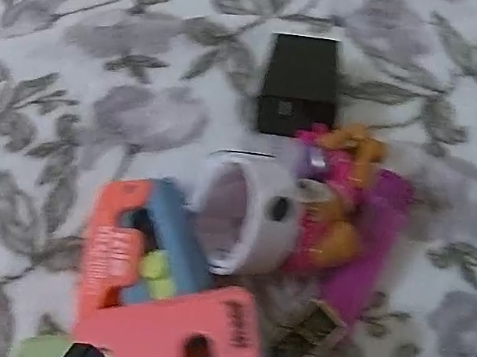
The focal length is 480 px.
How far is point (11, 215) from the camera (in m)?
0.225
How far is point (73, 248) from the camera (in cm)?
21.9
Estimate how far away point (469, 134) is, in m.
0.259
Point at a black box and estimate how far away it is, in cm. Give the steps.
Location: (303, 69)
Edges: (263, 83), (337, 89)
Size in pixels = √((337 − 263)² + (89 − 83)²) = 74 px
Real size ≈ 3.7 cm
Depth = focal length × real size ÷ size in pixels = 480 × 3.7 ÷ 74 = 24.0 cm
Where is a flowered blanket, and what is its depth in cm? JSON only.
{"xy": [60, 20], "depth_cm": 28.6}
